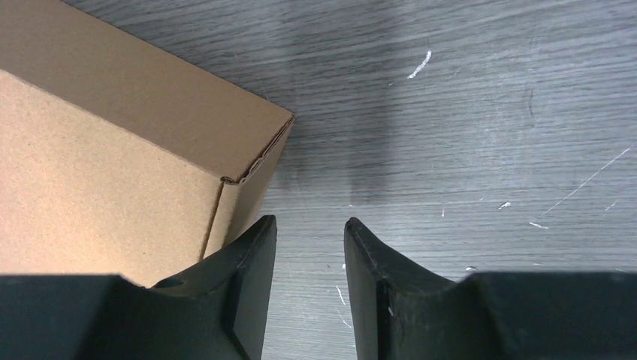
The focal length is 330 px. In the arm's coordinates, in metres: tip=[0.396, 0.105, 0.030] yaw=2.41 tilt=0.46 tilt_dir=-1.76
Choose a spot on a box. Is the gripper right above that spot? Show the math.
Box: at (142, 144)
Where the gripper would land: (317, 202)
Offset right in the picture ≈ -0.042 m
Offset up in the picture ≈ 0.050 m
Picture right, in the arm's axes = (cos(yaw), sin(yaw)) = (cos(2.41), sin(2.41)) = (-0.744, 0.668)
Picture up, in the arm's axes = (-sin(yaw), cos(yaw)) = (-0.668, -0.744)
Move = offset right × picture right + offset up × picture up = -0.042 × (-0.744, 0.668) + 0.050 × (-0.668, -0.744) = (-0.002, -0.065) m
Goal = tip + move = (0.396, 0.105) + (-0.002, -0.065) = (0.394, 0.040) m
Length of the move = √((-0.002)² + (-0.065)²) = 0.065 m
Lined up (within 0.02 m)? 0.065 ≥ 0.02, so no
